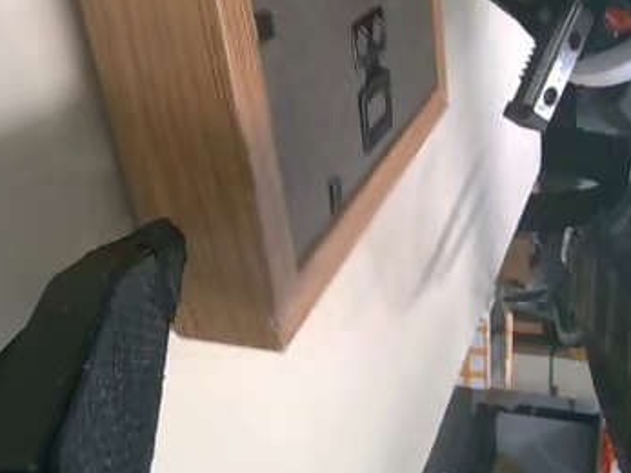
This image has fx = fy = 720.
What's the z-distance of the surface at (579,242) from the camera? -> 10 centimetres.
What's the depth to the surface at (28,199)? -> 10 centimetres.
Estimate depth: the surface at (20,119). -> 9 centimetres.
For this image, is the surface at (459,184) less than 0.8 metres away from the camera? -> Yep.
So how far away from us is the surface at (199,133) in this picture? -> 10 centimetres.
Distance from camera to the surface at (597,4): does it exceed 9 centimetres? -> Yep.
